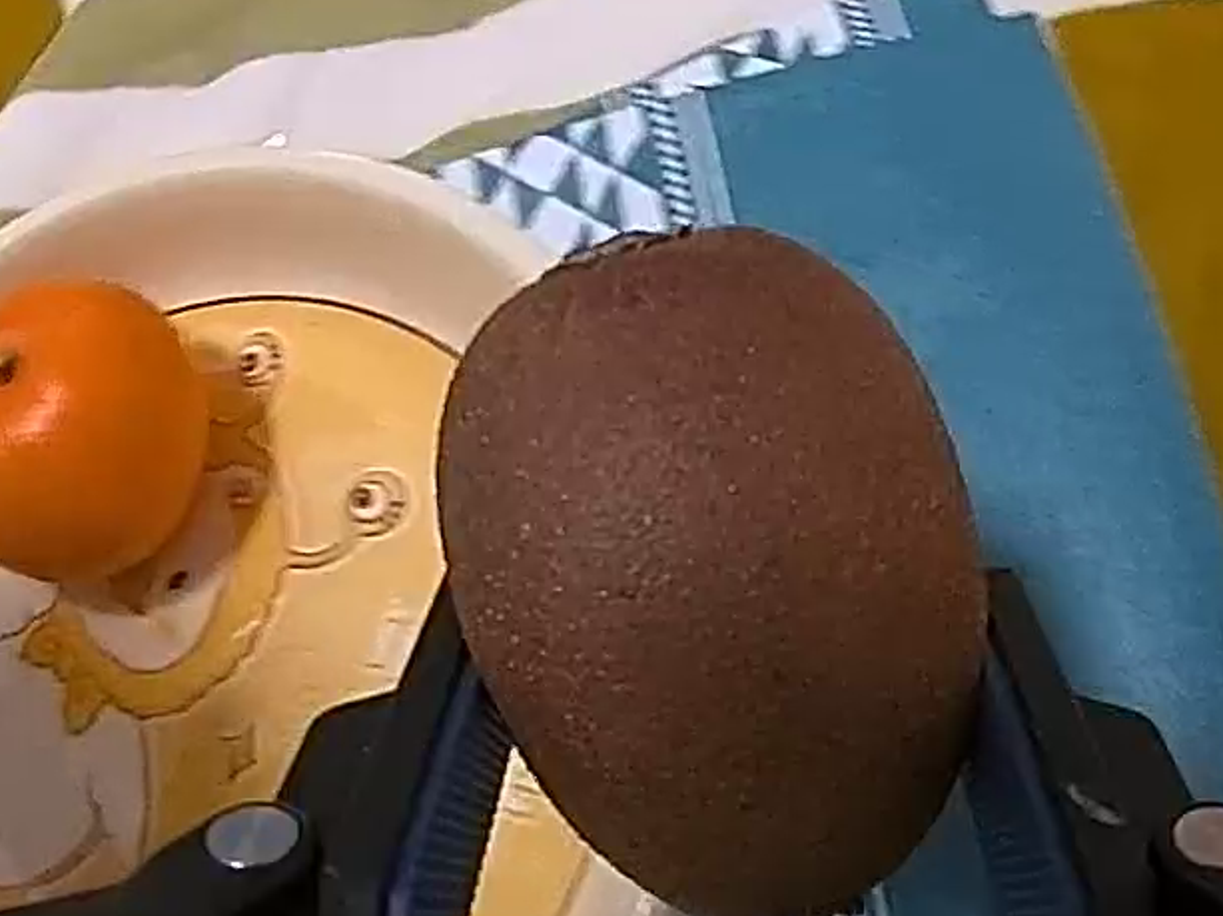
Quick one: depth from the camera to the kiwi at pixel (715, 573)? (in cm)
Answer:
9.3 cm
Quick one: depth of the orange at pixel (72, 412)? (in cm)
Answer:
18.8 cm
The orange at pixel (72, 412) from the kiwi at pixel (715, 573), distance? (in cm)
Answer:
14.6 cm
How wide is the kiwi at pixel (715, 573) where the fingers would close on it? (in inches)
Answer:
1.7 in
